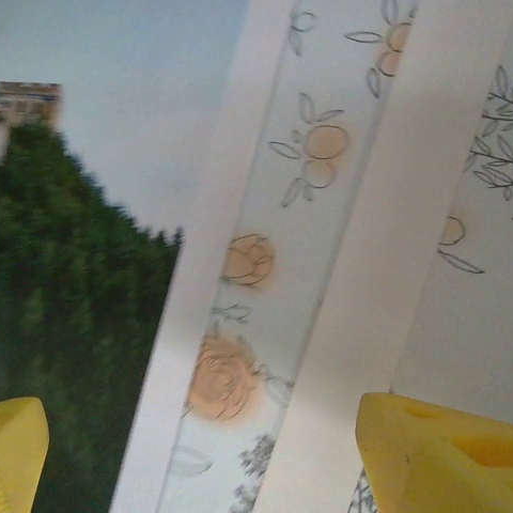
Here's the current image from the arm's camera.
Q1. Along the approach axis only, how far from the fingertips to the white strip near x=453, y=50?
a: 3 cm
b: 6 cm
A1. b: 6 cm

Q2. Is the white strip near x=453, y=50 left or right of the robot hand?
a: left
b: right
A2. b: right

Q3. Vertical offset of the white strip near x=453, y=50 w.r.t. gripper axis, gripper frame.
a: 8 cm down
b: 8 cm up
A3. b: 8 cm up

